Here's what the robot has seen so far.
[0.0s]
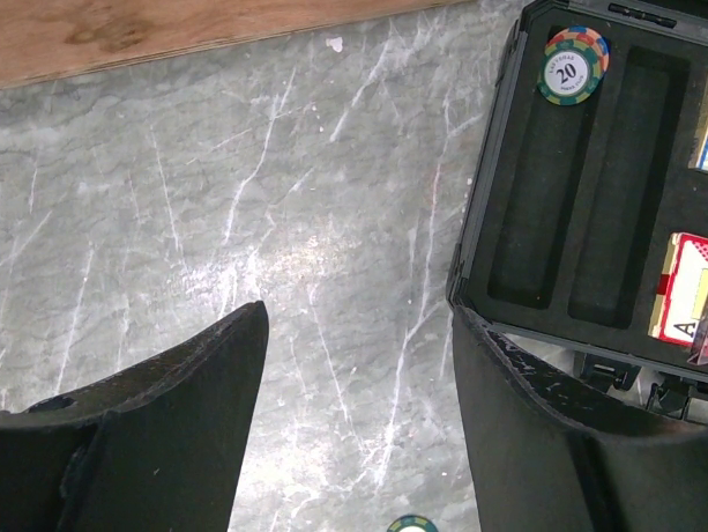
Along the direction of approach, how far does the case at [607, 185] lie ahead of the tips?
about 16.4 cm
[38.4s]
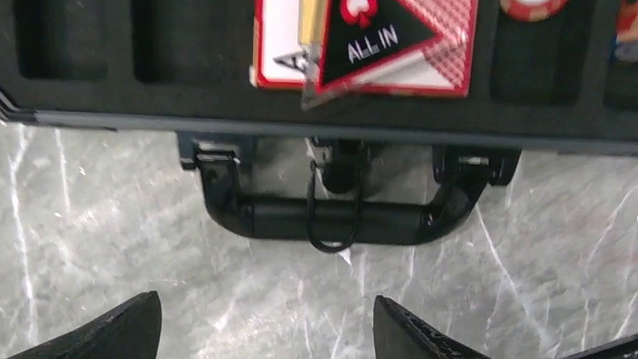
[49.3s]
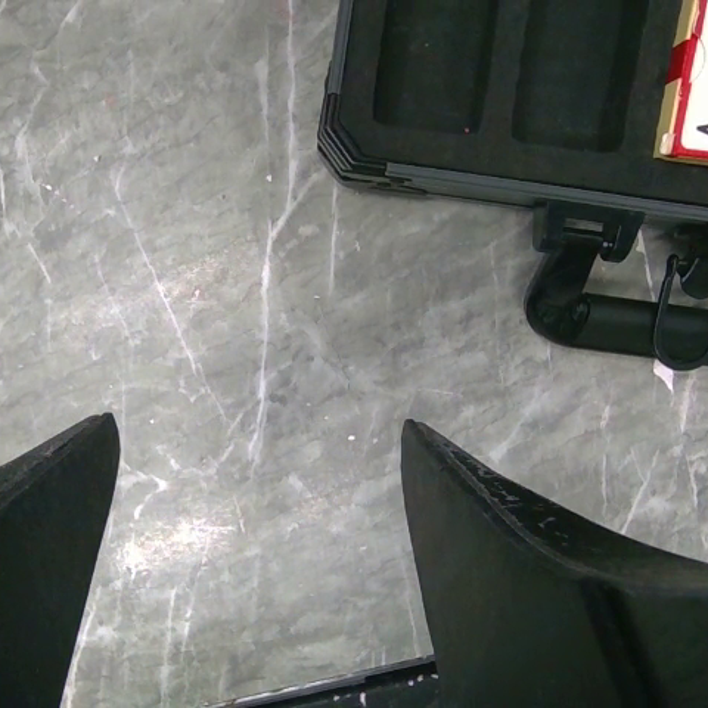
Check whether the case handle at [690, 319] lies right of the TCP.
yep
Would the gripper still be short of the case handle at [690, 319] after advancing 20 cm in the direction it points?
nope
